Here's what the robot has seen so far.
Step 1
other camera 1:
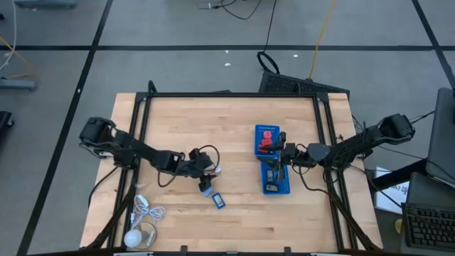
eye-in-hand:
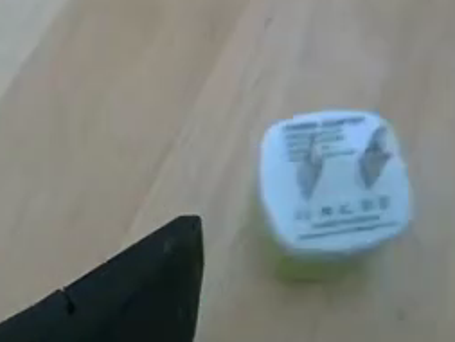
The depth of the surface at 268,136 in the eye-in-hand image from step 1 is 13 cm.
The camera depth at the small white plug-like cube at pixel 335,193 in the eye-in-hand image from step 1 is 12 cm.
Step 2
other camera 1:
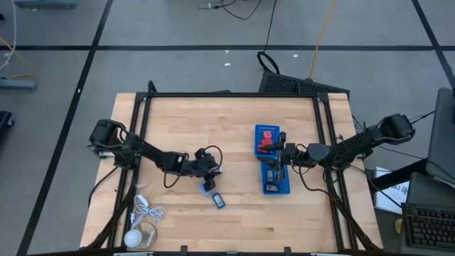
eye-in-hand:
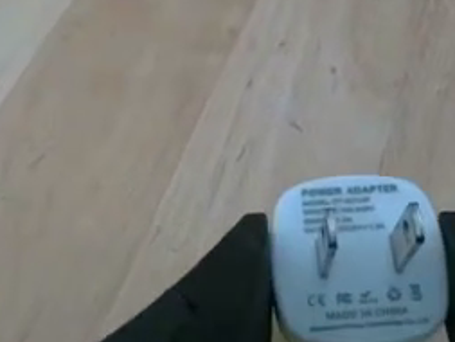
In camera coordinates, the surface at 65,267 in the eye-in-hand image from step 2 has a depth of 13 cm.
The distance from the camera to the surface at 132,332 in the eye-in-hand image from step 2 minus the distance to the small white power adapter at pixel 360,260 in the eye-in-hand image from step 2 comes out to -3 cm.
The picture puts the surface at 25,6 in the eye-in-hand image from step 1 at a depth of 18 cm.
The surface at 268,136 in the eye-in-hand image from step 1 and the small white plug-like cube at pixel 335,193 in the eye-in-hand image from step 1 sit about 2 cm from each other.
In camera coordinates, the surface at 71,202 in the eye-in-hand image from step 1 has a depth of 16 cm.
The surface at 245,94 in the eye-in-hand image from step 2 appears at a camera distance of 15 cm.
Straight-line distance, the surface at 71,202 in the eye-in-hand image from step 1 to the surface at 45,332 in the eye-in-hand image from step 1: 9 cm.
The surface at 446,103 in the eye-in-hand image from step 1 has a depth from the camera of 17 cm.
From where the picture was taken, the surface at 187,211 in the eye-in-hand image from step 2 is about 14 cm away.
